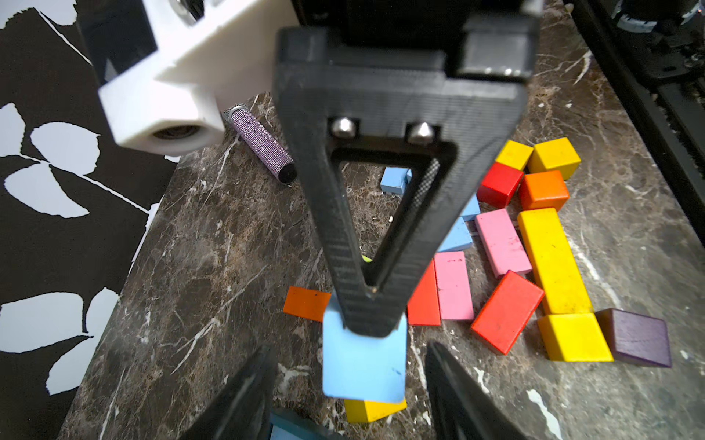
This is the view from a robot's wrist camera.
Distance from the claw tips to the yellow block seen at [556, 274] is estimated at 8.5 inches.
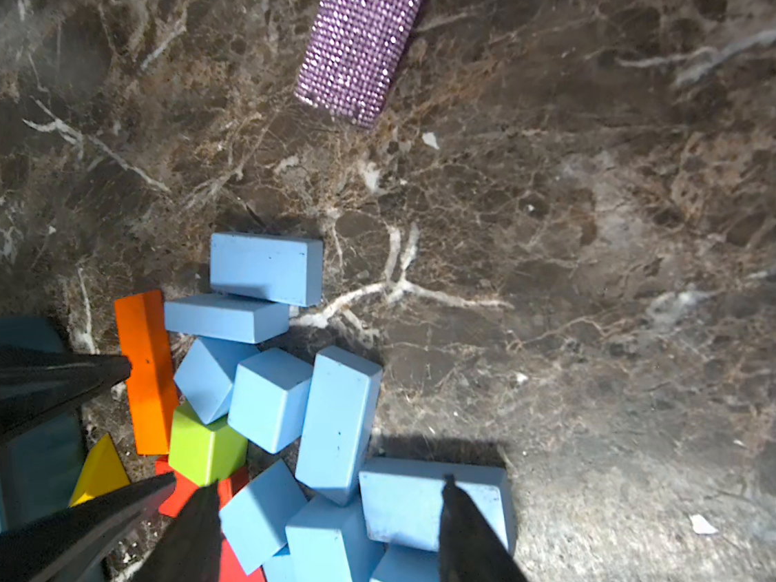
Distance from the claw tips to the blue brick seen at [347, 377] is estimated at 4.4 inches.
